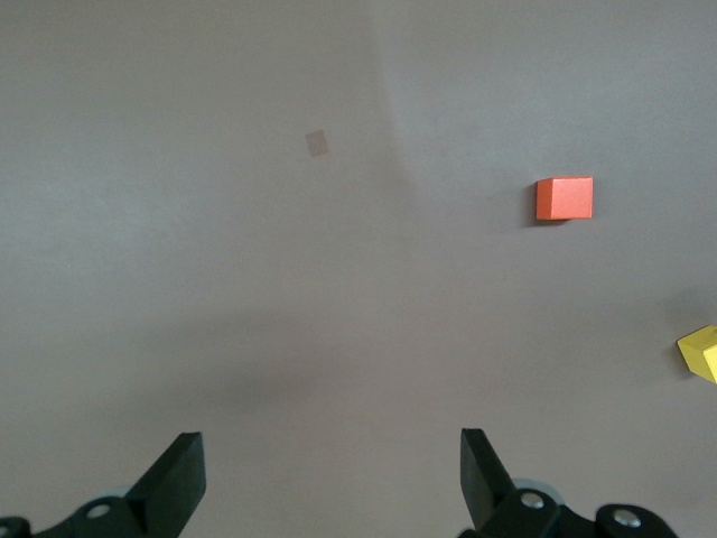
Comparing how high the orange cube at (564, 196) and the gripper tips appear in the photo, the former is higher.
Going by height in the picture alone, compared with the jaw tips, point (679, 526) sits lower.
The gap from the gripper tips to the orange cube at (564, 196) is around 17.7in.
